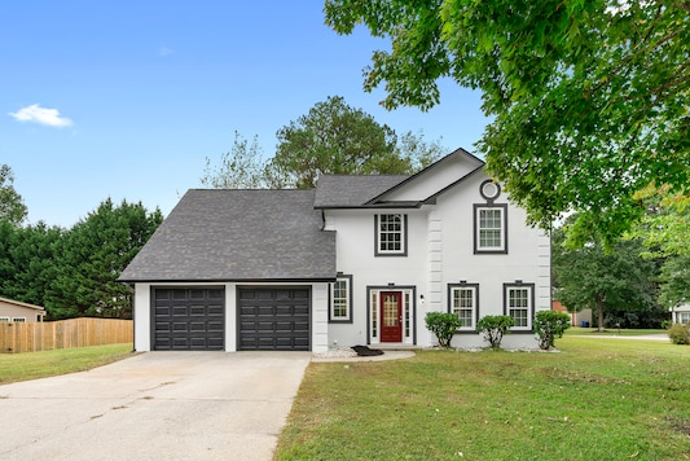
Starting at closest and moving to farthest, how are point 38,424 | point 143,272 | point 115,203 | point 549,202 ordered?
1. point 38,424
2. point 549,202
3. point 143,272
4. point 115,203

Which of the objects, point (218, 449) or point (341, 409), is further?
point (341, 409)

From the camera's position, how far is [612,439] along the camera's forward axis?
6047mm

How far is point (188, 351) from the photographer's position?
1600 centimetres

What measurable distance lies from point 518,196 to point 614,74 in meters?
2.76

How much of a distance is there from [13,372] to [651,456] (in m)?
13.5

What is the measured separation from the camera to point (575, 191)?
9118mm

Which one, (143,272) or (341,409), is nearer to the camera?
(341,409)

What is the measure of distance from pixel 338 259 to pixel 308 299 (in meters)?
2.20

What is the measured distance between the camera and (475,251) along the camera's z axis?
17.7 m

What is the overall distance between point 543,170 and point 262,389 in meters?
6.97

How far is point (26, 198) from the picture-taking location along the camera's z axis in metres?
43.2

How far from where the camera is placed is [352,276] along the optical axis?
17.7 meters

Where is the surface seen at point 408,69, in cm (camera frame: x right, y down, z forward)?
(113, -287, 843)

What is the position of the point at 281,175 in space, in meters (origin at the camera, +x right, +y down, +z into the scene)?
(-4.91, -4.23, 36.13)

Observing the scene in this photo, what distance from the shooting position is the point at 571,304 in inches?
1656

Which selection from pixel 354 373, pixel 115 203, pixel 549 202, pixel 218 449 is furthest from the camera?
pixel 115 203

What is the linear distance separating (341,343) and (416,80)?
11398mm

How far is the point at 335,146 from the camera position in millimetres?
36166

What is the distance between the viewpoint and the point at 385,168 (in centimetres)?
3456

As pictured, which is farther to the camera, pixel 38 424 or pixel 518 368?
pixel 518 368

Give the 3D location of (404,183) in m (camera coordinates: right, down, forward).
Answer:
(2.24, -1.78, 17.86)

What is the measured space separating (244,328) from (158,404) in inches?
326
